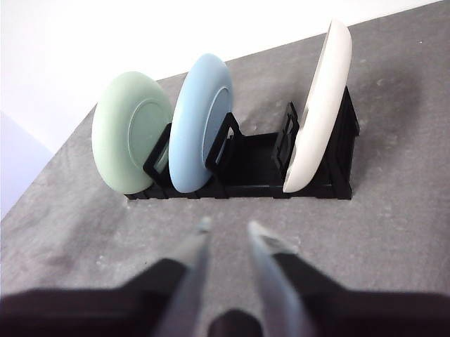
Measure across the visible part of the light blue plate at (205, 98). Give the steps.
True size ≈ 18.2 cm
Edges: (178, 190), (218, 58)
Size in pixels = √((218 - 178)² + (190 - 58)²) = 138 px
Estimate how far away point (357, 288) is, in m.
0.317
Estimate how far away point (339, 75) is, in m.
0.284
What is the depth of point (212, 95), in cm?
39.6
